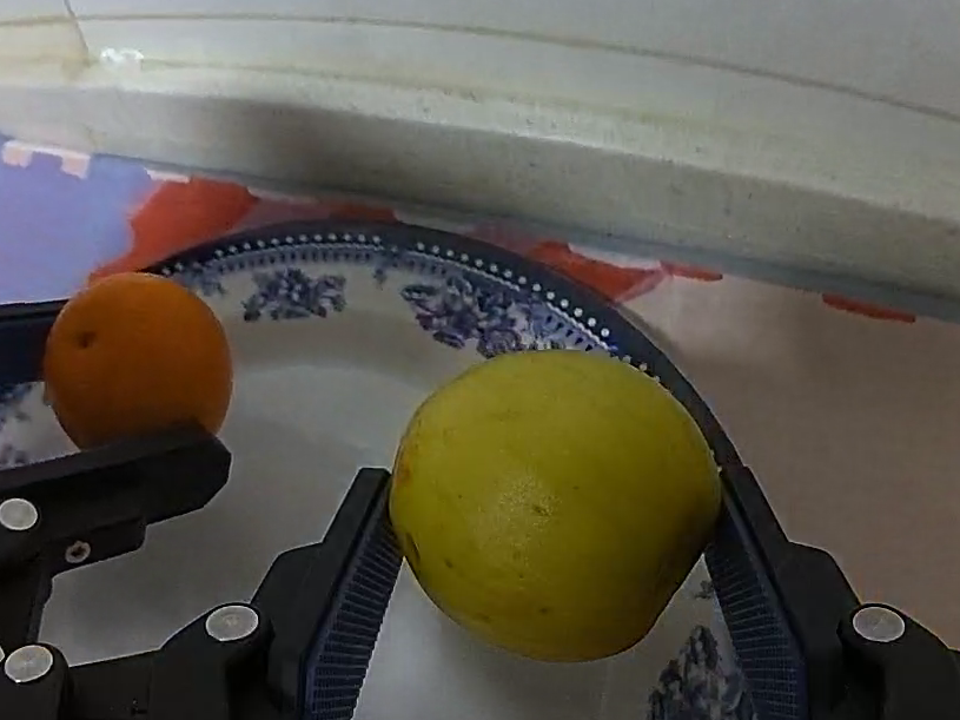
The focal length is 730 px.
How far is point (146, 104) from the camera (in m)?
0.204
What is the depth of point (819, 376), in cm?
16.6
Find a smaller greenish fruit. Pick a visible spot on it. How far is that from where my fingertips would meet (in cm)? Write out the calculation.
Where the fingertips would meet: at (559, 487), depth ~ 12.9 cm
Smaller greenish fruit: at (553, 479), depth ~ 9.0 cm
Ahead = object depth - fingertip depth = 9.0 - 12.9 = -3.9 cm
Right of the fingertips ~ -0.1 cm
Down from the fingertips ~ -1.2 cm
Total distance = sqrt(ahead**2 + right**2 + down**2) = sqrt((-3.9)**2 + (-0.1)**2 + (-1.2)**2) = 4.1 cm
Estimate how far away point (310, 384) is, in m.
0.173
